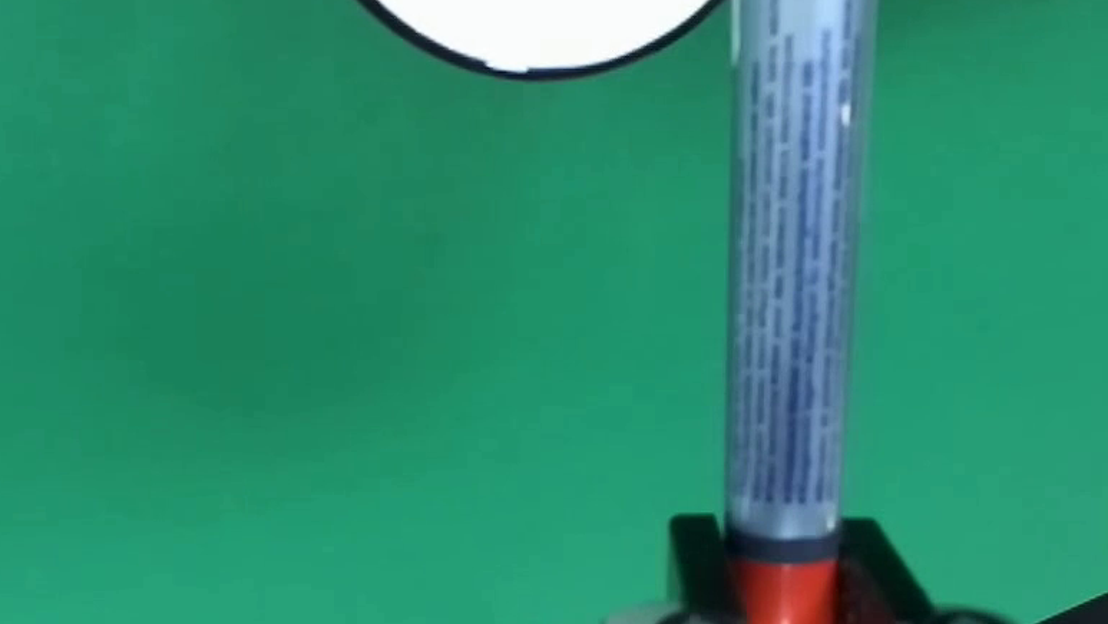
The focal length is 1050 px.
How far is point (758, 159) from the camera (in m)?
0.142
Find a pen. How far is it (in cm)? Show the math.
Pixel: (796, 279)
Edges: (730, 346), (847, 350)
Apparent size = sqrt((847 - 730)^2 + (350 - 346)^2) = 117 px
Physical size ≈ 1.7 cm
Distance = focal length * physical size / apparent size = 1050 * 1.7 / 117 = 15.3 cm
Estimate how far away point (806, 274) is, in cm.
14.5
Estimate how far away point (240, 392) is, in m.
0.402
